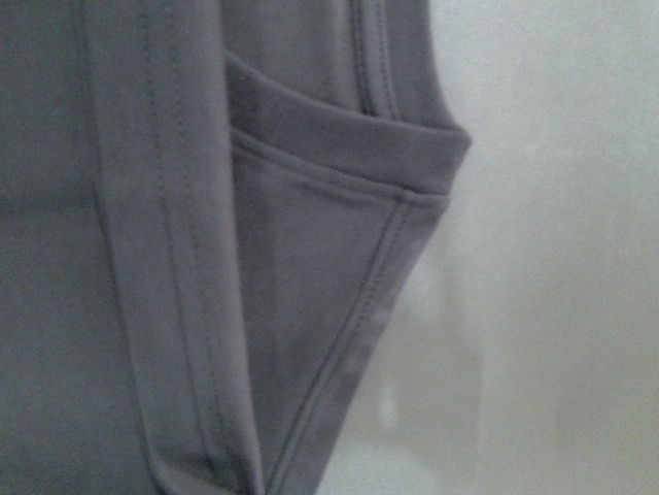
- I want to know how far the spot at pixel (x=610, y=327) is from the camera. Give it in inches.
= 6.6
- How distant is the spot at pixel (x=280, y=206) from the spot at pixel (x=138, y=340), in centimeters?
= 5.7
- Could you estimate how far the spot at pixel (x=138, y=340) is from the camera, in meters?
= 0.139
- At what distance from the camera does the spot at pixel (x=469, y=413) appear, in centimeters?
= 16.0
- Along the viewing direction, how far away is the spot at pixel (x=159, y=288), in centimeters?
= 13.7
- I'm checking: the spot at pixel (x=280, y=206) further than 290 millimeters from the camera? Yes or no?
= No.
